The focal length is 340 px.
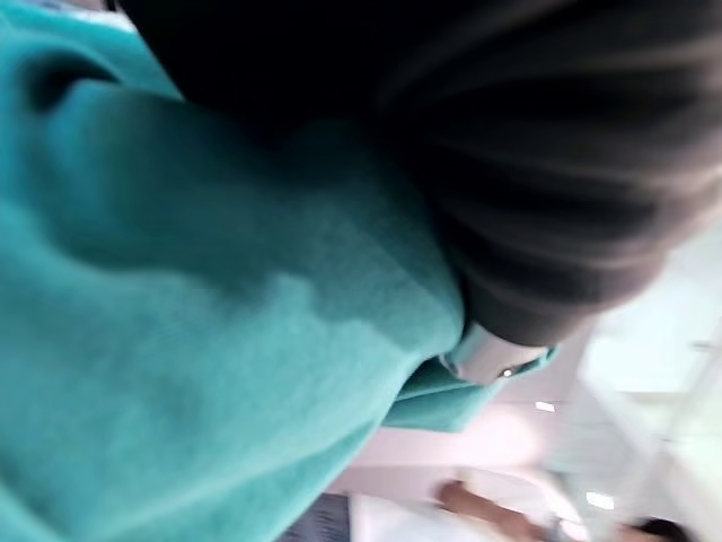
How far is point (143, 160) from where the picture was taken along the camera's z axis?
0.066 m

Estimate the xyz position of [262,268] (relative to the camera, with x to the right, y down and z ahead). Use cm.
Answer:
(-2.1, -0.3, 6.5)

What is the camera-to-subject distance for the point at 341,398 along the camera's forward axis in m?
0.075

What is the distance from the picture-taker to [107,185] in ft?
0.206

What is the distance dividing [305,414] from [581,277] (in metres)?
0.065

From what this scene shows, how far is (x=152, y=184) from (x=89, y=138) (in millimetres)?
13

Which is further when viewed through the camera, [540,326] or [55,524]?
[540,326]

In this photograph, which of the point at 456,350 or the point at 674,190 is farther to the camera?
the point at 456,350

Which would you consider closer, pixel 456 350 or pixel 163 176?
pixel 163 176

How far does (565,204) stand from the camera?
0.063 m

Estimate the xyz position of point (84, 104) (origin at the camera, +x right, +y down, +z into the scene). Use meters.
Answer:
(-0.053, -0.033, 0.063)

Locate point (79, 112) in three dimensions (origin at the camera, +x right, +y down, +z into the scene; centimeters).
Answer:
(-5.4, -3.1, 6.3)

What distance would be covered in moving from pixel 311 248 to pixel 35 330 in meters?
0.045

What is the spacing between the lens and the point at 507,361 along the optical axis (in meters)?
0.096

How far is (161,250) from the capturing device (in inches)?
2.46

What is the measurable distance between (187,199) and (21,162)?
0.026 meters

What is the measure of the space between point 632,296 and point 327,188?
0.072 meters

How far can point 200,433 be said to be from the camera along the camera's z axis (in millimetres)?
60

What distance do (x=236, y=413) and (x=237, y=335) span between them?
14 mm

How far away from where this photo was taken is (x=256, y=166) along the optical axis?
71mm

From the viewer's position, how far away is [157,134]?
6.7cm
